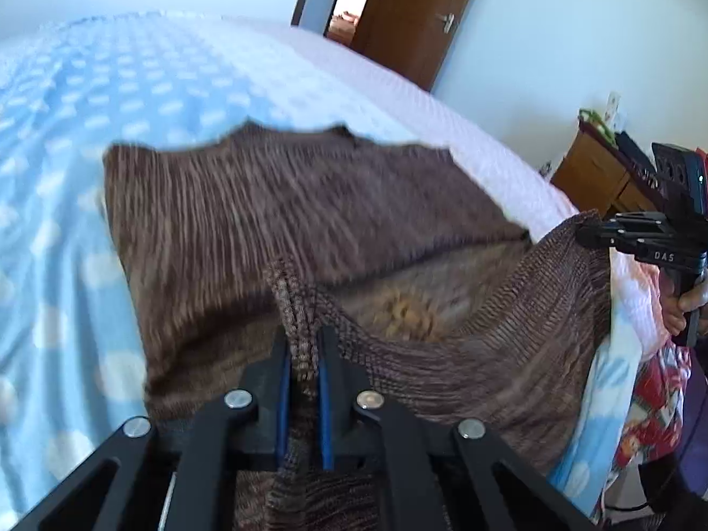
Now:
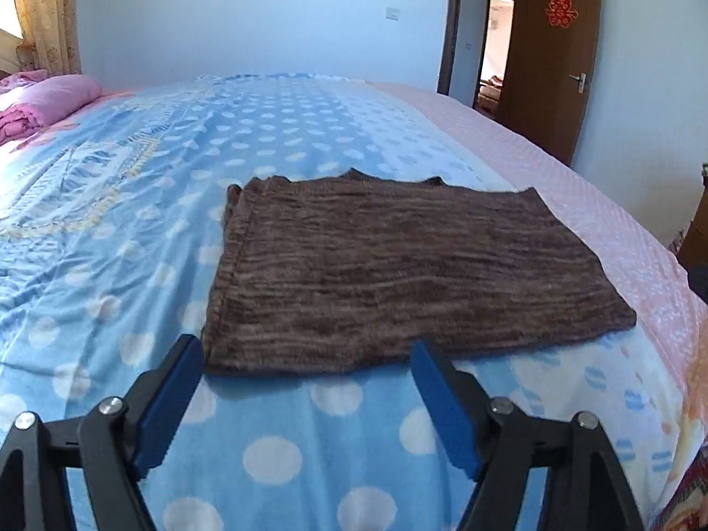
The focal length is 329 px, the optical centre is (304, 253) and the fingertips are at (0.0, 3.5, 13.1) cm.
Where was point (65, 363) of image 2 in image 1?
out of view
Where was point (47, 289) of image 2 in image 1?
out of view
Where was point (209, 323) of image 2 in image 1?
[152, 374]
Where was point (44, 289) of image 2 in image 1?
out of view
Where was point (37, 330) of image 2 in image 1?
out of view
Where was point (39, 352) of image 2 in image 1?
out of view
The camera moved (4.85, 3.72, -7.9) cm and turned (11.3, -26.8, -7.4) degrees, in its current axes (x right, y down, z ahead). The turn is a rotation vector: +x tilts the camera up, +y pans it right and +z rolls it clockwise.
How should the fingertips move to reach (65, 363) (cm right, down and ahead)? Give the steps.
Same point in image 1: out of view, so can't triangulate
Depth by eye ≈ 17.0 cm
Right of the camera ≈ -16.2 cm
Down from the camera ≈ 7.4 cm
From the fingertips = (right, down, depth) − fingertips = (-16.2, 7.4, 17.0) − (0.0, 3.5, 13.1) = (-16.2, 3.9, 3.9) cm
Would closing now pinch that exact spot? no
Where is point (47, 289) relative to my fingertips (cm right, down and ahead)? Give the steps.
Same point in image 1: out of view, so can't triangulate
Depth by eye ≈ 22.1 cm
Right of the camera ≈ -22.5 cm
Down from the camera ≈ 3.1 cm
From the fingertips = (right, down, depth) − fingertips = (-22.5, 3.1, 22.1) − (0.0, 3.5, 13.1) = (-22.5, -0.4, 9.0) cm
Would closing now pinch that exact spot? no
